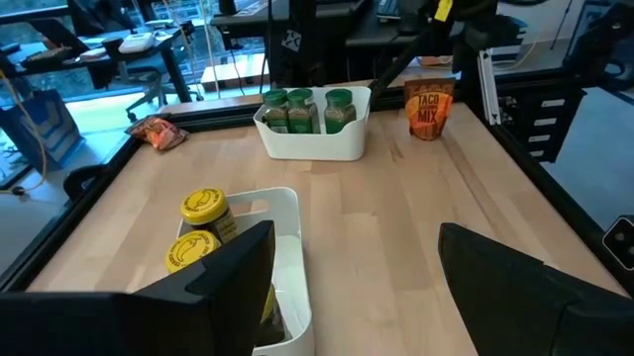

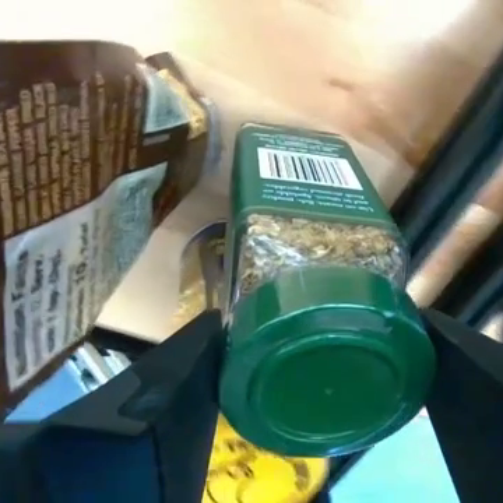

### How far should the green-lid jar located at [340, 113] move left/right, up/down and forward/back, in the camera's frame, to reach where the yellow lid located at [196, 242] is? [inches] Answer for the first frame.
left 5.8 inches, down 6.6 inches, back 9.0 inches

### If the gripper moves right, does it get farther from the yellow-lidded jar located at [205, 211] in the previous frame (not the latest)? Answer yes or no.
yes

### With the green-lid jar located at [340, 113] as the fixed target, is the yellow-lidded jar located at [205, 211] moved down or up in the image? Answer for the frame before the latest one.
up

